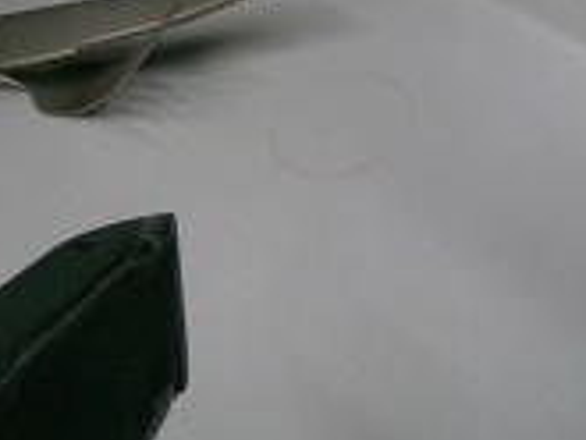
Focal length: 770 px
<question>Who is nearer to the camera, point (371, 296) or point (261, 200)?</question>
<answer>Point (371, 296)</answer>
<question>If I'm looking through this camera, how far away is point (278, 86)?</question>
<answer>22.8 cm</answer>
<question>is point (566, 133) further away than 8.1 cm from cam</question>
<answer>Yes</answer>
<question>Give me the depth of point (559, 111).</question>
<answer>18.8 cm</answer>
<question>what depth is point (211, 271) at</question>
<answer>19.1 cm</answer>
<question>Depth estimate for point (23, 232), please.</question>
<answer>22.0 cm</answer>
<question>Taking depth into account, what's the distance between point (23, 232) and point (278, 86)?</question>
<answer>7.7 cm</answer>
<question>What's the straight distance from point (371, 296) over to point (211, 271)?</question>
<answer>4.1 cm</answer>
